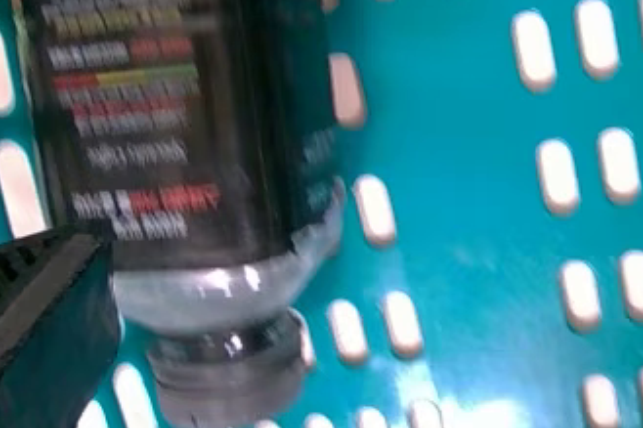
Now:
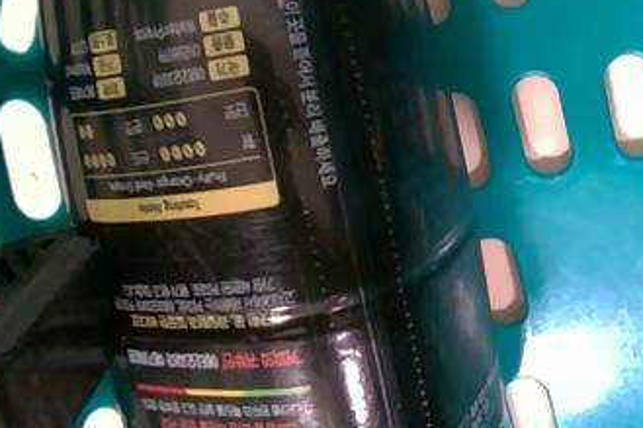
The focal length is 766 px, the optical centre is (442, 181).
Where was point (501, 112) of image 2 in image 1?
out of view
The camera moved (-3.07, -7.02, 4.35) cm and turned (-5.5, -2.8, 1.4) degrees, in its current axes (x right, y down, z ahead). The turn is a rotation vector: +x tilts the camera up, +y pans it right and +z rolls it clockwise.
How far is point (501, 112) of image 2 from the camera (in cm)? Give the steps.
In image 1: out of view, so can't triangulate
Depth by eye ≈ 16.4 cm
